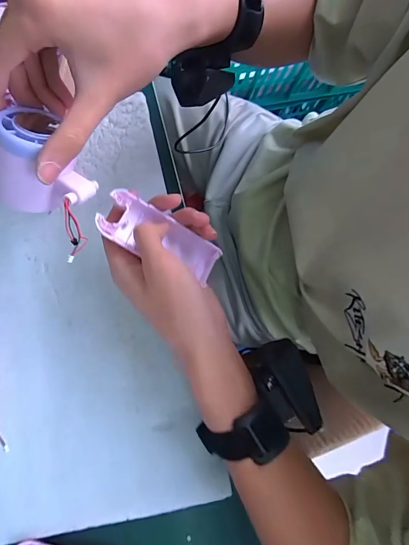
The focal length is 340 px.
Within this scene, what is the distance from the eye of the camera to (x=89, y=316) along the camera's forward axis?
31.9 centimetres

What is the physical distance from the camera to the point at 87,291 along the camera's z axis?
1.064 ft

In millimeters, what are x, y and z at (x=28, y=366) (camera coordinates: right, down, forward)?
(-163, 82, 295)

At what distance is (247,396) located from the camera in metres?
0.266

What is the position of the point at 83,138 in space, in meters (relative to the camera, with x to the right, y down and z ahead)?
(-0.074, -0.081, 0.184)

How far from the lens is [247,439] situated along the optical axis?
0.856ft

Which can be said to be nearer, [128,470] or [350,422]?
[128,470]

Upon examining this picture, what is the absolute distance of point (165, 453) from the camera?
1.021 ft

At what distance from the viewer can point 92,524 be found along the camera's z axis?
0.299 m

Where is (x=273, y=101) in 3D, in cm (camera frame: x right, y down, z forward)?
(14.5, -39.6, 75.9)

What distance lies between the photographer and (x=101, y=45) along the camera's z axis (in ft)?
0.553

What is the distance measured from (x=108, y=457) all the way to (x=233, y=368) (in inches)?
5.56

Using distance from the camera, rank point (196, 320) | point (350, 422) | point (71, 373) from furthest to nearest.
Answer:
1. point (350, 422)
2. point (71, 373)
3. point (196, 320)

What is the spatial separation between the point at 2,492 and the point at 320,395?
1.228 feet

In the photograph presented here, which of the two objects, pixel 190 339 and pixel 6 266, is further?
pixel 6 266

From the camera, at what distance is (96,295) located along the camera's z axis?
326 mm

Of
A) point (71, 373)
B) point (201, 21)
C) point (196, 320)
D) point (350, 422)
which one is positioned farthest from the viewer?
point (350, 422)

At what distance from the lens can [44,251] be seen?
1.035 ft

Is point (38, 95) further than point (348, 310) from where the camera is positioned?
No

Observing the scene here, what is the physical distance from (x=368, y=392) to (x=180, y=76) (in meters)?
0.306

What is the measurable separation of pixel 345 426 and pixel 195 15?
1.473ft

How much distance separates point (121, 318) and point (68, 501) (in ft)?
0.503

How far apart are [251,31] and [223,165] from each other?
0.266 metres
